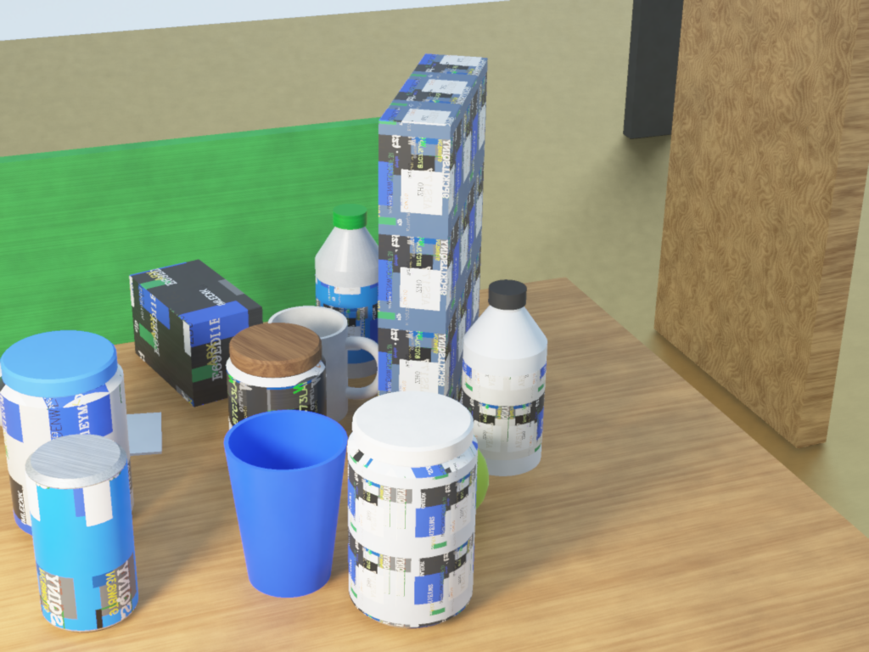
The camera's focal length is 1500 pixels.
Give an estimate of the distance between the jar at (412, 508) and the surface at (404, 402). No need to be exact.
8 cm
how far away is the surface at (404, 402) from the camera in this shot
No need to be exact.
102 cm
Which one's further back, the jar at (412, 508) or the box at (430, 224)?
the box
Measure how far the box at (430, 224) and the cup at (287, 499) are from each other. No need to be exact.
25 cm
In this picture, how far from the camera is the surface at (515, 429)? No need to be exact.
119 cm
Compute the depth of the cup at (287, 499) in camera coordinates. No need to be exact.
101 cm
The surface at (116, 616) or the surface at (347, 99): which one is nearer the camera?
the surface at (116, 616)
